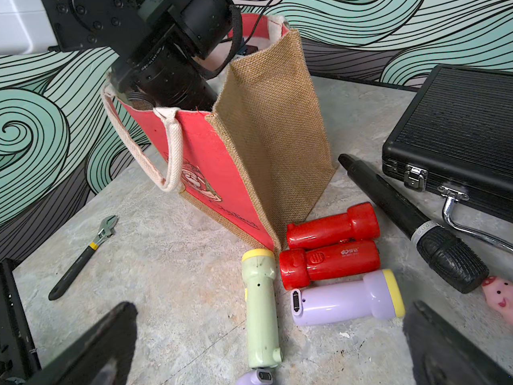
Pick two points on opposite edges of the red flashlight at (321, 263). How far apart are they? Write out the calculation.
Physical span ≈ 12.1 cm
Opposite edges: (280, 271), (378, 254)
Span in pixels = √((378 − 280)² + (271 − 254)²) = 99 px
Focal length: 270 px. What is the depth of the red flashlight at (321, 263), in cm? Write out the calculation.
Depth = focal length × physical span / span in pixels = 270 × 12.1 / 99 = 33.0 cm
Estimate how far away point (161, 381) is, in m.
0.34
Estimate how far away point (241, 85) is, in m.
0.30
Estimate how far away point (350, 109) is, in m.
0.55
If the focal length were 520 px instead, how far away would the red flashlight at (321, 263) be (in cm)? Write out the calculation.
Depth = focal length × physical span / span in pixels = 520 × 12.1 / 99 = 63.6 cm
